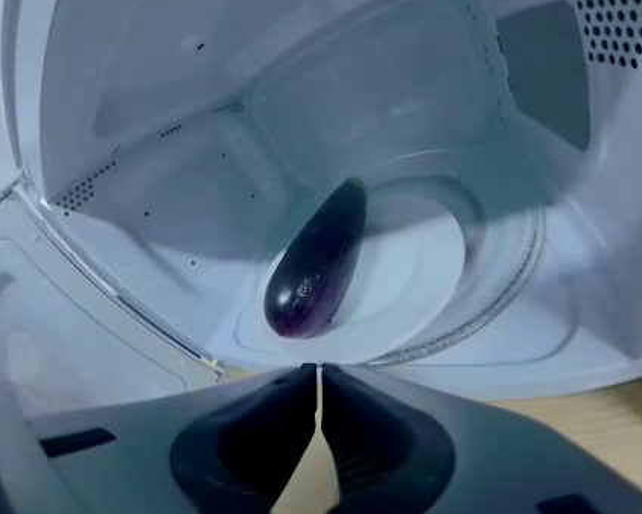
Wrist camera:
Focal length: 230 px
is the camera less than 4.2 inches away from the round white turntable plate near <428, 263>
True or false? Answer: False
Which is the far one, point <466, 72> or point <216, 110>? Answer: Point <216, 110> is deeper.
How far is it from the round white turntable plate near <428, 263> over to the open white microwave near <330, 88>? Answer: ~8.7 inches
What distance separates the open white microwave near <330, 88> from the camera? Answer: Roughly 8.9 inches from the viewpoint.
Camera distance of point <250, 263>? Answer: 10.2 inches from the camera.
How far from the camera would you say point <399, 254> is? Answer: Maybe 6.5 inches.
